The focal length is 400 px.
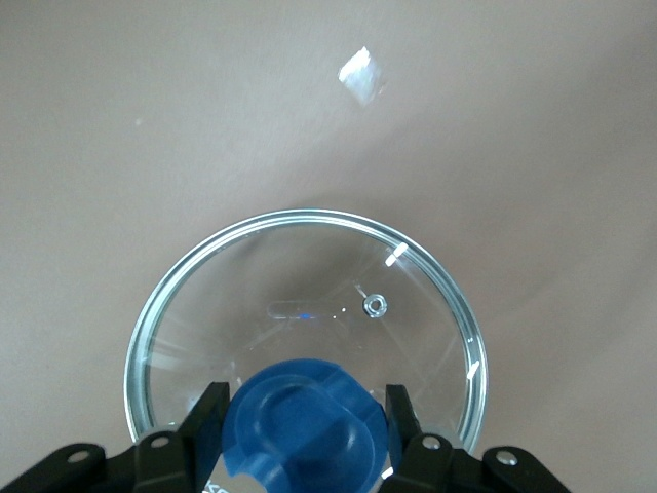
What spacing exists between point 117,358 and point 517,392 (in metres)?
0.339

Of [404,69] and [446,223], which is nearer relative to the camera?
[404,69]

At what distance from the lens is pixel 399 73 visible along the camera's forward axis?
0.946 ft

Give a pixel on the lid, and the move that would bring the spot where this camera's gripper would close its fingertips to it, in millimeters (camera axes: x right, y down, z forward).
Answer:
[308,277], offset (-7, -42, 133)

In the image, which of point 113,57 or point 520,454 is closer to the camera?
point 520,454

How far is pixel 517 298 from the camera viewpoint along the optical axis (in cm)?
33.2

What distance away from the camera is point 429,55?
288mm

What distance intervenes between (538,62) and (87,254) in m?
0.366

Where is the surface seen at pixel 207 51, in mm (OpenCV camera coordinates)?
(-86, -138, 275)

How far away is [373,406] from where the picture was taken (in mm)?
145

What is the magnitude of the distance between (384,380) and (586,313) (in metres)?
0.187

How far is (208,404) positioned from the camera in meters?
0.141

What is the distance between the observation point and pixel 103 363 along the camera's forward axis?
1.024ft

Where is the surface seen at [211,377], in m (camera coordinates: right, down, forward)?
(-0.086, 0.091, 0.286)

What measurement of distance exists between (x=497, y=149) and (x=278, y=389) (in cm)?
25.5

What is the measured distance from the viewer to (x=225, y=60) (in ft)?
0.908

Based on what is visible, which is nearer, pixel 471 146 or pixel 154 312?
pixel 154 312

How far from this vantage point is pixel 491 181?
0.310 meters
